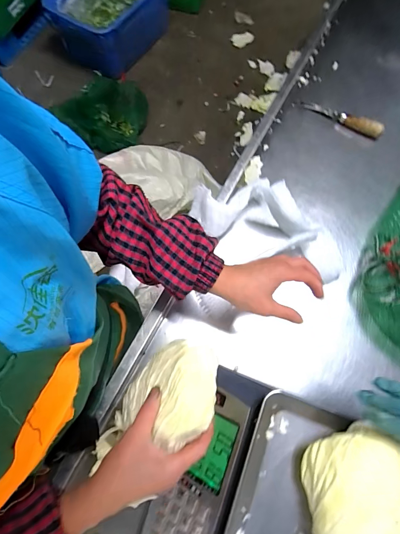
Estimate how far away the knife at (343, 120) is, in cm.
67.0
